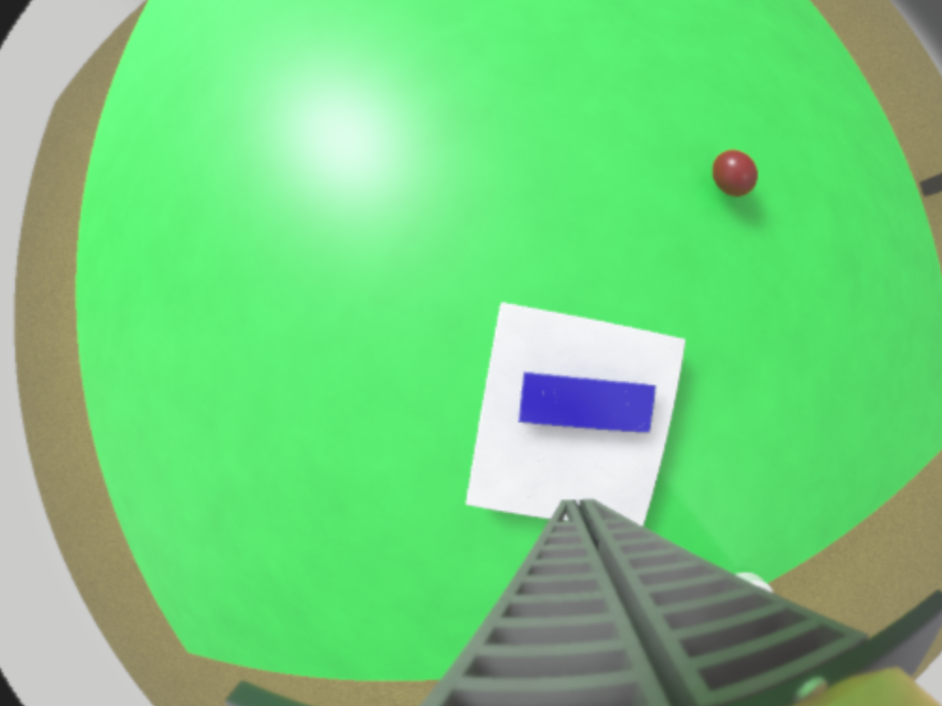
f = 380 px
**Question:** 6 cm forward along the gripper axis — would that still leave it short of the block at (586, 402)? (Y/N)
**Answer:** Y

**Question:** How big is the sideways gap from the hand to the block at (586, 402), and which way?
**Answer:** right: 1.9 cm

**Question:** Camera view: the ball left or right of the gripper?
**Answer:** right

